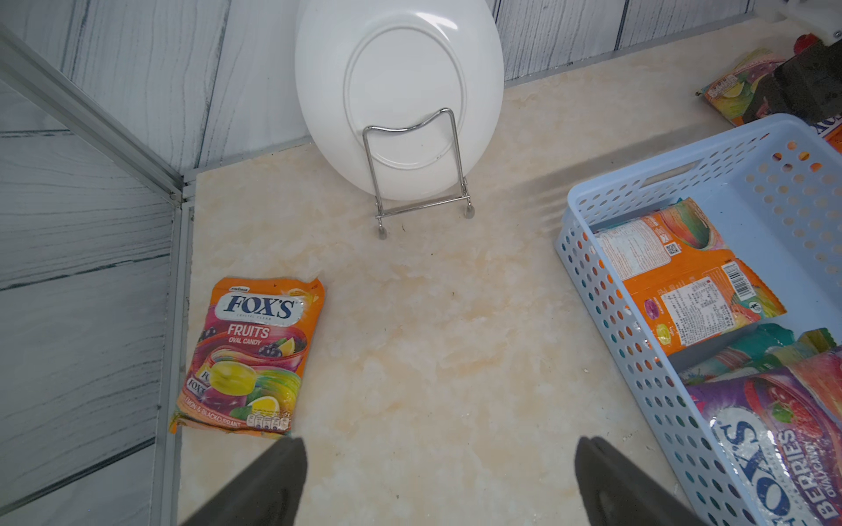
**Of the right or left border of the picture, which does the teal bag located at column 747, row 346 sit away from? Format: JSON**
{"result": "left"}

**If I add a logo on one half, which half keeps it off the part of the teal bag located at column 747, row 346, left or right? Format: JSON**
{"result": "left"}

